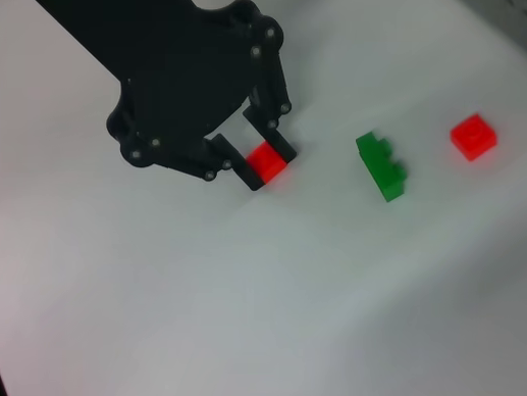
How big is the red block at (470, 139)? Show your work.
Actual size ≈ 1.7 cm
Endpoints: (458, 148), (489, 126)
Size in the image = sqrt((489 - 458)^2 + (148 - 126)^2) = 38 px
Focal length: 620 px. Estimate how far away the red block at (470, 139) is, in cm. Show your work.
Depth = focal length * actual size / size in the image = 620 * 1.7 / 38 = 27.7 cm
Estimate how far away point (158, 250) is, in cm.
33.2
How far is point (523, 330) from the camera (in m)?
0.264
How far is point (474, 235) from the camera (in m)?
0.286
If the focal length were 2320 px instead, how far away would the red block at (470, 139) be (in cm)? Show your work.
Depth = focal length * actual size / size in the image = 2320 * 1.7 / 38 = 103.8 cm
